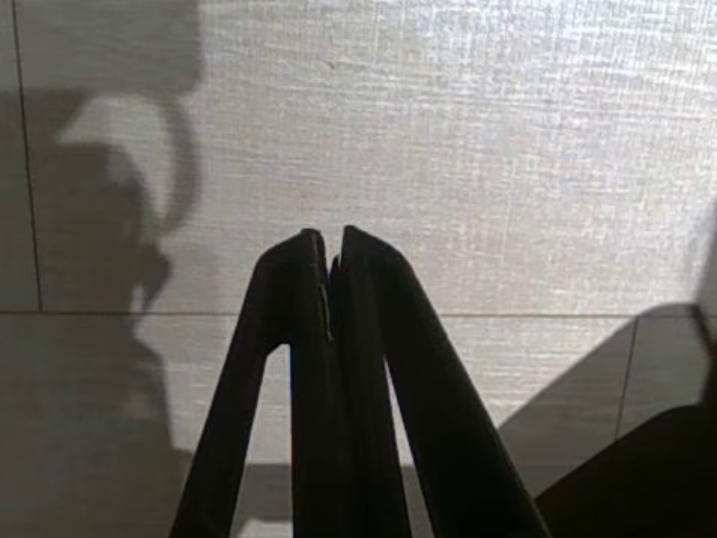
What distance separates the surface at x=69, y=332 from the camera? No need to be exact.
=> 18 in
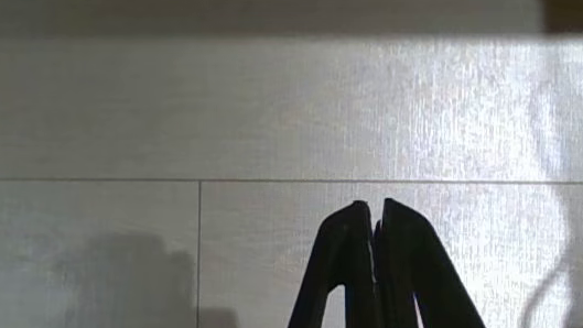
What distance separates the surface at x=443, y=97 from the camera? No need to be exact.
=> 24 in
